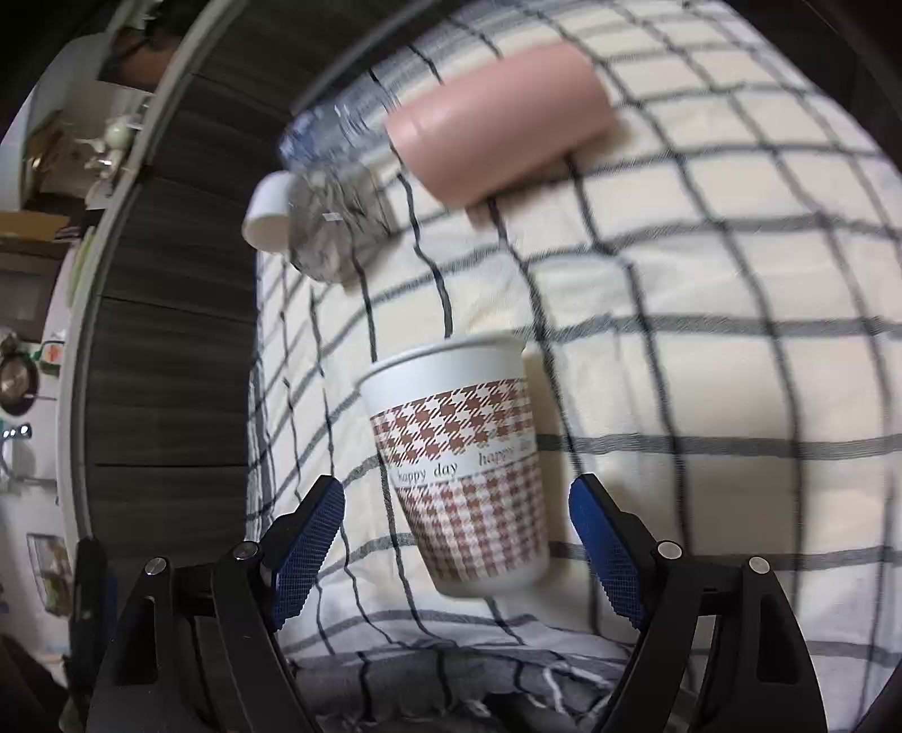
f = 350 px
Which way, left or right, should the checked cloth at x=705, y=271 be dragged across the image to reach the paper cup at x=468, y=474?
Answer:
left
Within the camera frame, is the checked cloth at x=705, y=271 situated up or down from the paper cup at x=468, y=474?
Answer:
up
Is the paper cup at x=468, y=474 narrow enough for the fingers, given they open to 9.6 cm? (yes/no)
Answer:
yes
